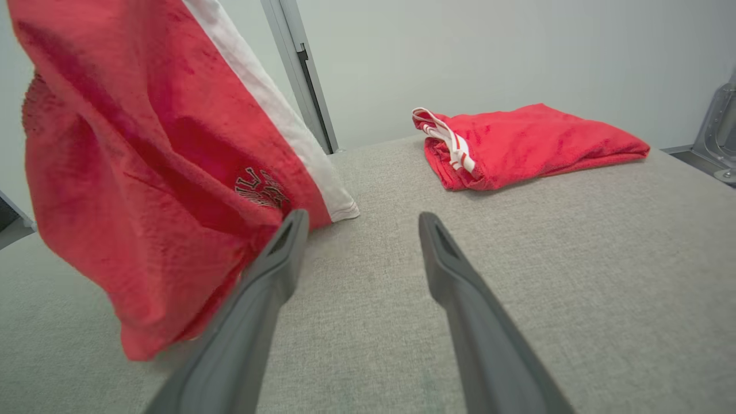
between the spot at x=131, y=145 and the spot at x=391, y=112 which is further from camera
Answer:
It's the spot at x=391, y=112.
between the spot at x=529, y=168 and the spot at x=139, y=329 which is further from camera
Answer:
It's the spot at x=529, y=168.
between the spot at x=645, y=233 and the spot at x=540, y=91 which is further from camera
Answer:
It's the spot at x=540, y=91.
